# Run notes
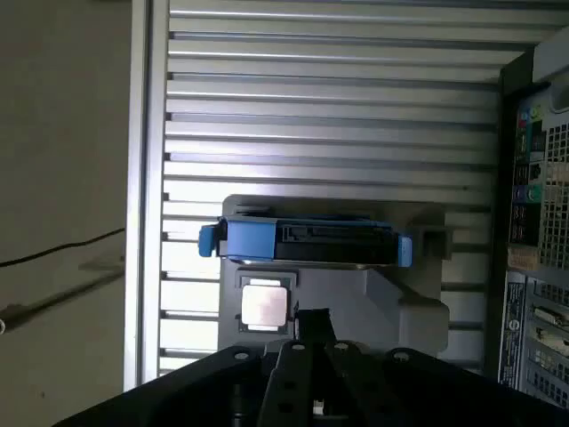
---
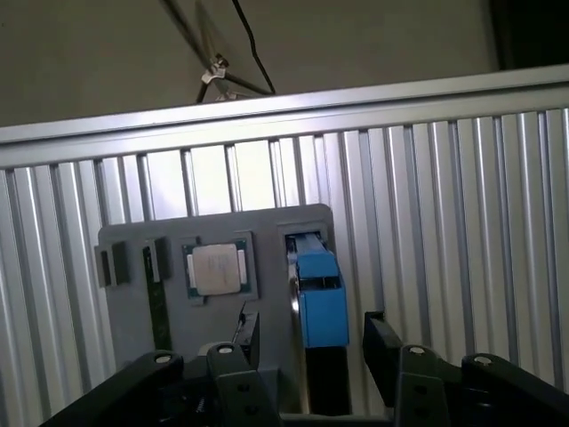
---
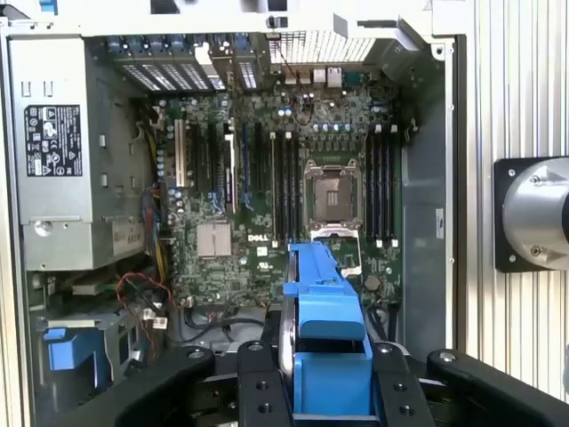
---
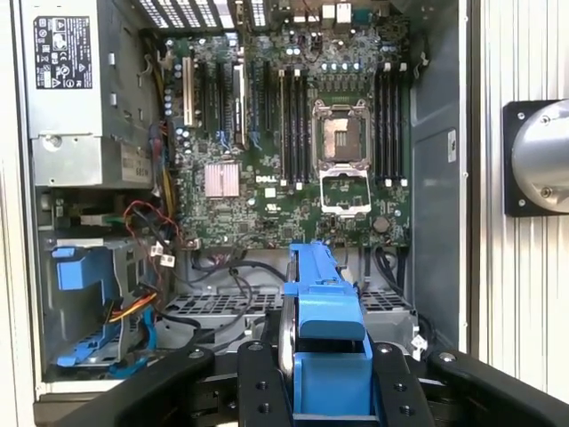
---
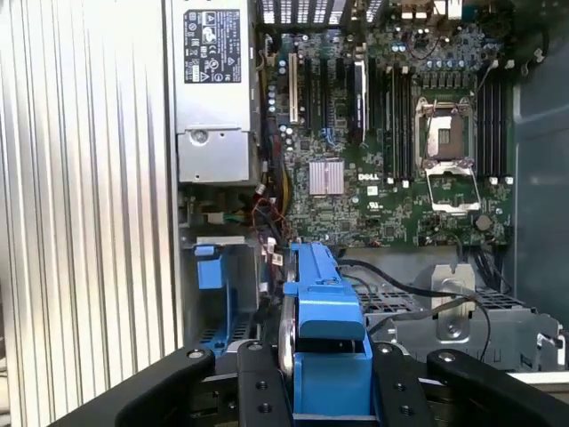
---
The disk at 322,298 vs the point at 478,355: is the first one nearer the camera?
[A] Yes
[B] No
A
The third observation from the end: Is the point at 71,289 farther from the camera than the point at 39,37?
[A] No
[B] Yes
B
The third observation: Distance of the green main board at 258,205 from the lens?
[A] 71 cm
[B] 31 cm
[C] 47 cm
C
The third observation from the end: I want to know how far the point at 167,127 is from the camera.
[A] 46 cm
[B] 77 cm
A
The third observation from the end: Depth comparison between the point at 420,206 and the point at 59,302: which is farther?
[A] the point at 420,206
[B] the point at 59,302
A
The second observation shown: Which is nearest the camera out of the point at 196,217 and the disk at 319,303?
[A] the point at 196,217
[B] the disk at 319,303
B
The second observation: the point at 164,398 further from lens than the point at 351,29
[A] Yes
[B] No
B
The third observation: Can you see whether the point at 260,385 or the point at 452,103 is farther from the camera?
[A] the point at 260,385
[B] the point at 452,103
B
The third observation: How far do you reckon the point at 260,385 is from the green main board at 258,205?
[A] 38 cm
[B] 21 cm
A
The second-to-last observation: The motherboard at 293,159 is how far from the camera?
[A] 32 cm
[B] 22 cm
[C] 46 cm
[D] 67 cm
C
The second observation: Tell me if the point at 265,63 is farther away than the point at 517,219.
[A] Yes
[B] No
A
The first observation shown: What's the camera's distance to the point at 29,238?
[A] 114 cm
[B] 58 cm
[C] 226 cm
A
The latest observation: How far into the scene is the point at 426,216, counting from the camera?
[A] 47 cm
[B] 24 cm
A
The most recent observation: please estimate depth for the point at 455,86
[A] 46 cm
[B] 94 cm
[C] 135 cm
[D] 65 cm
A
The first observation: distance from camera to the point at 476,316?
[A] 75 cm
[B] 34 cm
B
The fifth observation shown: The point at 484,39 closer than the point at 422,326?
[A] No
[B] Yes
A
